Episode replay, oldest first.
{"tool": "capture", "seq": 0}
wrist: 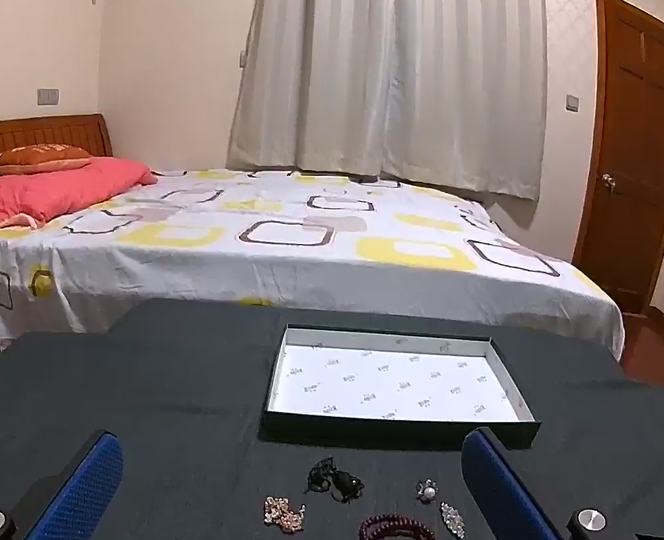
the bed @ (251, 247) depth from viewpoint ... 88 cm
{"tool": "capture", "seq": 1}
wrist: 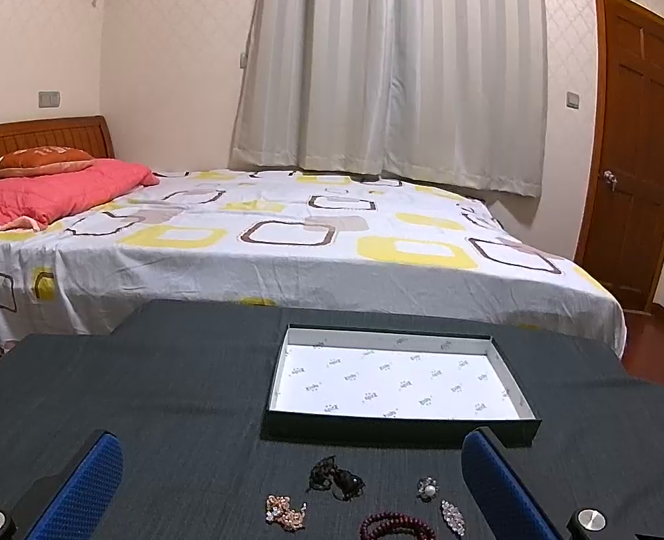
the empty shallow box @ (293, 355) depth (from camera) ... 59 cm
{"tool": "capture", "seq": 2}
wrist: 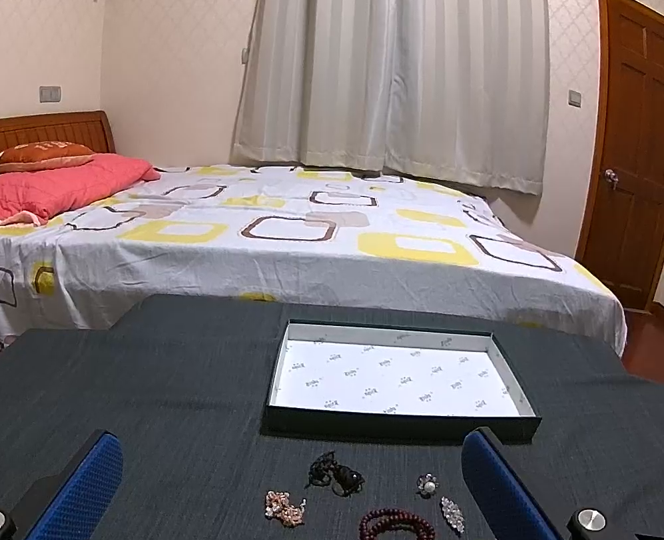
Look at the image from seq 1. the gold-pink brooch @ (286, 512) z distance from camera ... 33 cm
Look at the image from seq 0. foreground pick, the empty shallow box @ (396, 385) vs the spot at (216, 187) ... the empty shallow box @ (396, 385)
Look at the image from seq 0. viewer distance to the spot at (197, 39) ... 197 cm
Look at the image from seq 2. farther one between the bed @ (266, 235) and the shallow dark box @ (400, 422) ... the bed
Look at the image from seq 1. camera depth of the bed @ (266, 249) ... 88 cm
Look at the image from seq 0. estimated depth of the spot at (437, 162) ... 204 cm
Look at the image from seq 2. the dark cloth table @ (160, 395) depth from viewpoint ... 46 cm
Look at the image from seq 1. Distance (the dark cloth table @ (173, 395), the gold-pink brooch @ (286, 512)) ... 23 cm
